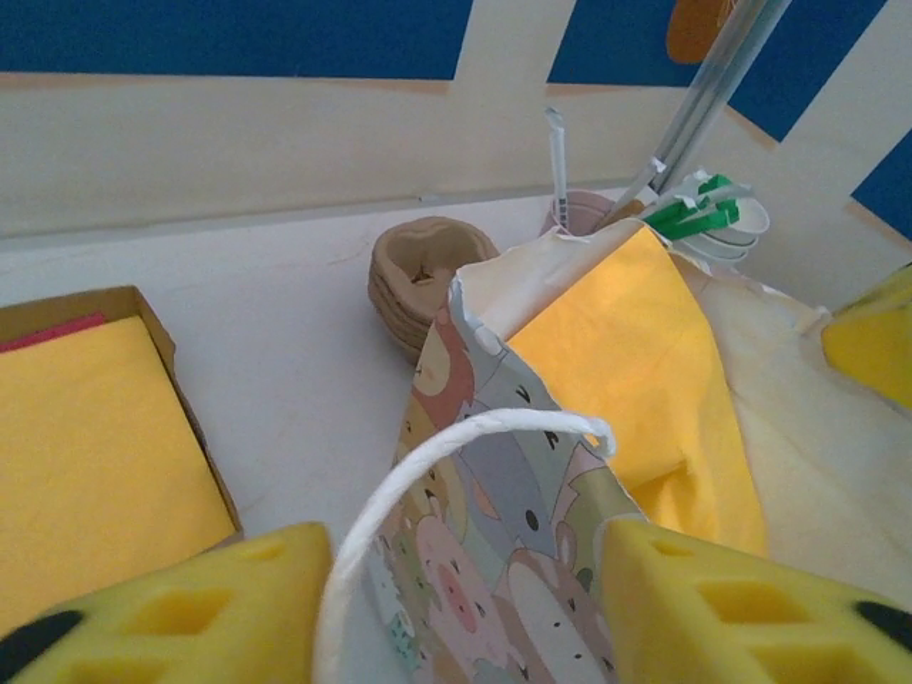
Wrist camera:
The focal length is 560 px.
Operator: In which lateral direction, left or right, does the yellow paper sheet near x=109, y=492 sit relative to the gripper?
A) right
B) left
Robot: B
Operator: How far forward along the tool axis does the yellow paper sheet near x=109, y=492 sit relative to the gripper's fingertips?
A) 11.4 cm
B) 31.8 cm
C) 19.1 cm
Robot: C
